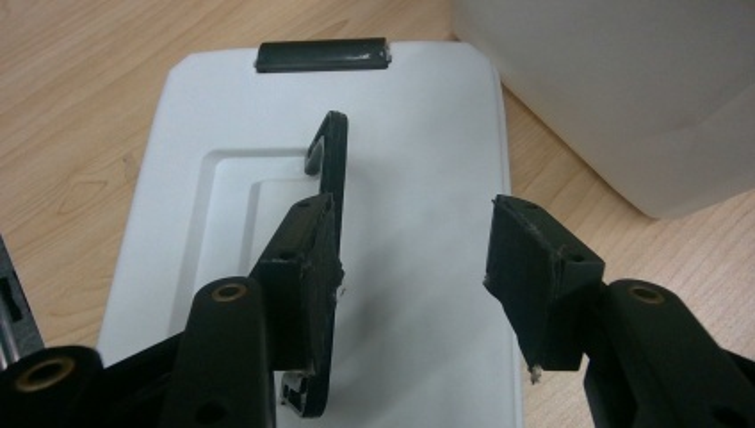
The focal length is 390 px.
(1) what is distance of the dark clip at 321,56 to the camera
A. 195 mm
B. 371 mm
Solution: A
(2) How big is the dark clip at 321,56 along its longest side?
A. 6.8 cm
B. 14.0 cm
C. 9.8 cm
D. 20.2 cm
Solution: A
